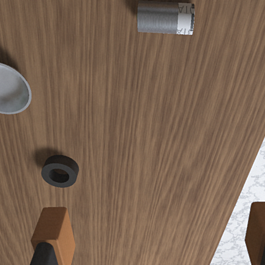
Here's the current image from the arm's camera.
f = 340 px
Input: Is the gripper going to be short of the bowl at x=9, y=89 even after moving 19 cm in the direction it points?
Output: Yep.
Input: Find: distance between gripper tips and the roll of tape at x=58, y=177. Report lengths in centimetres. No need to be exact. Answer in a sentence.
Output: The roll of tape at x=58, y=177 lies roughly 44 cm from the fingertips.
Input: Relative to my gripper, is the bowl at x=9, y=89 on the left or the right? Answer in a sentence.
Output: The lateral correction needed for the bowl at x=9, y=89 is to the left.
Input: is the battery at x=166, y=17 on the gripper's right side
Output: Yep.
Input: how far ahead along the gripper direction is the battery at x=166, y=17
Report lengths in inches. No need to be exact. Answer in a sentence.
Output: Along where the gripper points, the separation between its tips and the battery at x=166, y=17 is 11 in.
